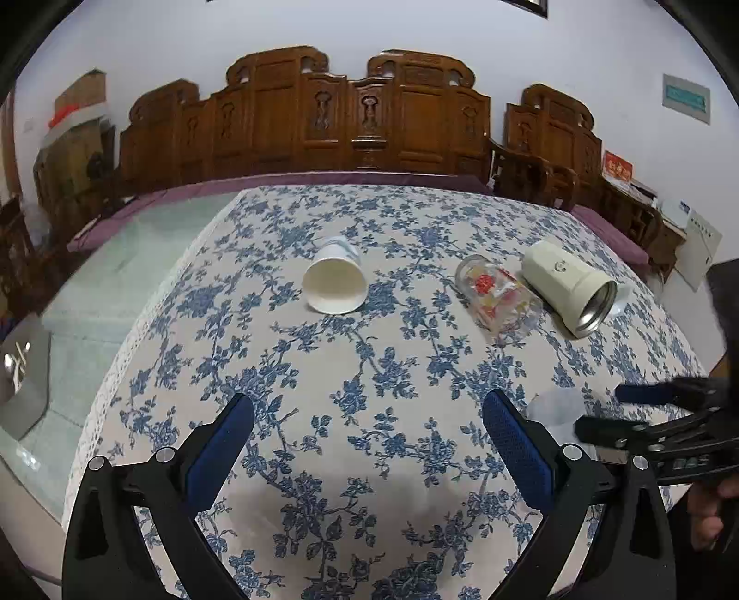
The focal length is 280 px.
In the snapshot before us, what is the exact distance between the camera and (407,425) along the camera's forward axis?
0.731 feet

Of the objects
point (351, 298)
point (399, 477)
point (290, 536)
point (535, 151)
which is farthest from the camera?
point (535, 151)

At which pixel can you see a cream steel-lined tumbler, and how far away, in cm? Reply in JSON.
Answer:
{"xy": [571, 289], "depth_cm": 28.0}

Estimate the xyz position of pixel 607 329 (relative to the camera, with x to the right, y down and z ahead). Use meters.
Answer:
(0.361, 0.024, 0.318)

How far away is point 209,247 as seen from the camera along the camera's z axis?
0.426 m

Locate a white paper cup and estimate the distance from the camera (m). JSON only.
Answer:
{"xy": [335, 282], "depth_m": 0.299}

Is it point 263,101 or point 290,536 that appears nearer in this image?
point 290,536

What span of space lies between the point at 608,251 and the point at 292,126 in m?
1.350

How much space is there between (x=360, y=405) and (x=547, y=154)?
5.371ft

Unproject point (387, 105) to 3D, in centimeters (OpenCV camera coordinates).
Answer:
(8.5, -96.8, 106.6)

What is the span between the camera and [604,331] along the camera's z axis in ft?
1.028

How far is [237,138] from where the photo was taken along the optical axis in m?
1.103

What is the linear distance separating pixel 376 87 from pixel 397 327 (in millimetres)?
1282

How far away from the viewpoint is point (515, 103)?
103.8cm

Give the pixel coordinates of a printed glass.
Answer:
[501,296]

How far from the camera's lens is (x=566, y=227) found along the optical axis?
60.7cm

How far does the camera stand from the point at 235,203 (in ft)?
1.906

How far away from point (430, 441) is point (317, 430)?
0.093 metres

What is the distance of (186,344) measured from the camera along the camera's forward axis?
0.886 feet

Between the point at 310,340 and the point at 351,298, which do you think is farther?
the point at 351,298
